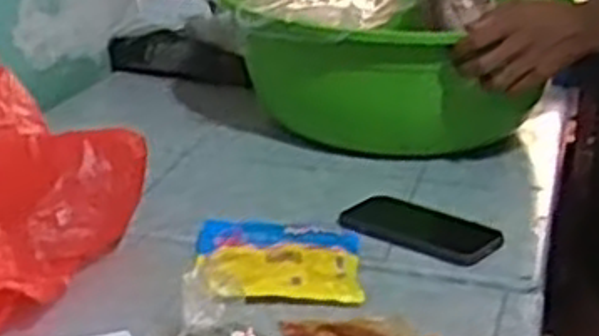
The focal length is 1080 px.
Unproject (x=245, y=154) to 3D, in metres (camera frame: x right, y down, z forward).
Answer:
(-0.063, -0.016, 1.261)

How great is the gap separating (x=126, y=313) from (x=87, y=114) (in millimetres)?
511

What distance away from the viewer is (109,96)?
141.9 cm

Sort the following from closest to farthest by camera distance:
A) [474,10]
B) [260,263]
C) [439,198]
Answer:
[260,263], [439,198], [474,10]

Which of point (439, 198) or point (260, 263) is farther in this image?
point (439, 198)

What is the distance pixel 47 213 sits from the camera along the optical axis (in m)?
0.918

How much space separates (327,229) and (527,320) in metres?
0.208

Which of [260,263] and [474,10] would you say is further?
[474,10]

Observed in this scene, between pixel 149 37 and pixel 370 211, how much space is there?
0.583m

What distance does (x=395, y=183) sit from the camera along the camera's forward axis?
1.103 m

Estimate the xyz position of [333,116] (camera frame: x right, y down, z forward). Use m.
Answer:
(0.040, -0.061, 1.272)

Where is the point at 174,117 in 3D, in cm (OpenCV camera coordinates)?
(-15.7, -6.3, 136.7)

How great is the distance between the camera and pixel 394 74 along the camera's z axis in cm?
117.4

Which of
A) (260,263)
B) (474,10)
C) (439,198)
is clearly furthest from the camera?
(474,10)

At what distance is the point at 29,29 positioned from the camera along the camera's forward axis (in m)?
1.309

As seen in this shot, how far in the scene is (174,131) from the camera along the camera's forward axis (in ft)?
4.354

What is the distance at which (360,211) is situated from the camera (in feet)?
3.489

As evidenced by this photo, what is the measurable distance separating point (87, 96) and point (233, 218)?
0.474 meters

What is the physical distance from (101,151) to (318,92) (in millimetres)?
360

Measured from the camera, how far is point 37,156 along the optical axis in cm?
92.4

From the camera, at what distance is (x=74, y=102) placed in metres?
1.403

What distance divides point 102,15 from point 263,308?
741mm
